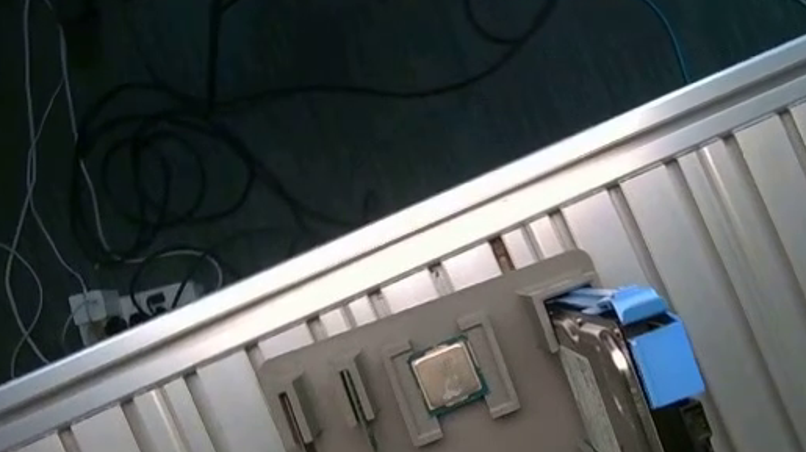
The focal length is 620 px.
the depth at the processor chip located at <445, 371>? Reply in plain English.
It's about 0.352 m away.
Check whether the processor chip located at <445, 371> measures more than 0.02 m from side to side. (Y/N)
Y
